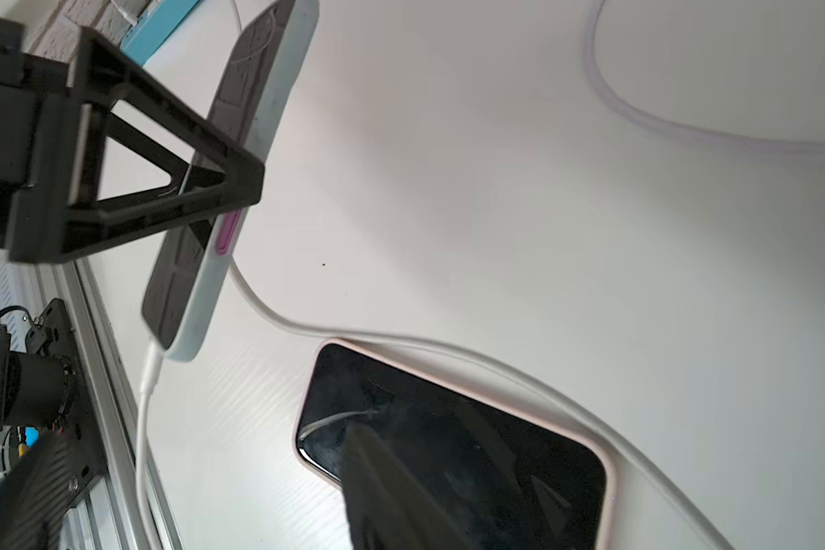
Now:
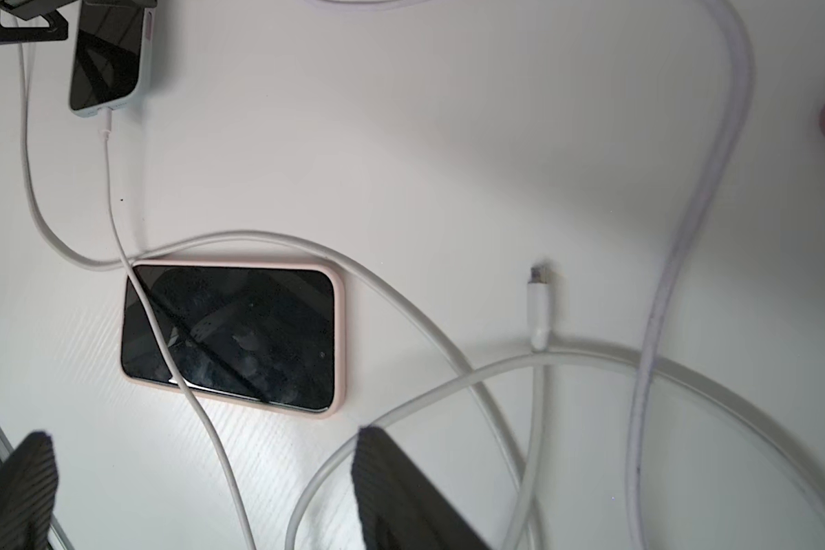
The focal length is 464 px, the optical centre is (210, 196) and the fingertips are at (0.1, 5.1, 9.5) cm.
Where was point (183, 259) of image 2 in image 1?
[390, 357]
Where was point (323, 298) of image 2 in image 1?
[582, 480]
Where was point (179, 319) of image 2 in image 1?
[374, 421]
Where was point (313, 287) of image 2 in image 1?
[570, 460]
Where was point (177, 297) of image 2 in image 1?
[377, 395]
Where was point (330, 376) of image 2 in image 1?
out of view
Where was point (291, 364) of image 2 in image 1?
[523, 542]
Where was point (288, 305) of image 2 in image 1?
[529, 468]
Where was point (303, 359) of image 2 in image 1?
[542, 545]
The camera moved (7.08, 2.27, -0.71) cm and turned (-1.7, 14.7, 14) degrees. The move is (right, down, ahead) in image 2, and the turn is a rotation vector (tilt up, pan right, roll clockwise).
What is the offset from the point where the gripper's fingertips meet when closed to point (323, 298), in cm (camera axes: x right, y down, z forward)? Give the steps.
In image 1: (582, 480)
Lens distortion: small
Corrected for the turn = (582, 480) rotated by (1.7, -14.7, -14) degrees = (457, 351)
Parallax in x = 457 - 323 = 134 px
Pixels from centre = 457 - 210 = 247 px
Depth = (focal length * move right - pixels from centre * move ahead) / parallax = (464 * 7.08 - 247 * (-0.71)) / 134 = (3285.12 - (-175.37)) / 134 = 3460.49 / 134 = 25.8 cm
Right of the camera ~ 6.3 cm
Down from the camera ~ 5.3 cm
From the fingertips = (right, down, depth) - fingertips = (6.3, 5.3, 25.8) - (0.1, 5.1, 9.5) = (6.2, 0.2, 16.3) cm
Between the fingers? no
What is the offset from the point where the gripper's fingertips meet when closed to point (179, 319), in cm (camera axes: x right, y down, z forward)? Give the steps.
In image 1: (374, 421)
Lens distortion: small
Corrected for the turn = (374, 421) rotated by (1.7, -14.7, -14) degrees = (292, 361)
Parallax in x = 292 - 179 = 113 px
Pixels from centre = 292 - 210 = 82 px
Depth = (focal length * move right - pixels from centre * move ahead) / parallax = (464 * 7.08 - 82 * (-0.71)) / 113 = (3285.12 - (-58.22)) / 113 = 3343.34 / 113 = 29.6 cm
Right of the camera ~ -2.0 cm
Down from the camera ~ 7.4 cm
From the fingertips = (right, down, depth) - fingertips = (-2.0, 7.4, 29.6) - (0.1, 5.1, 9.5) = (-2.1, 2.3, 20.1) cm
Between the fingers? no
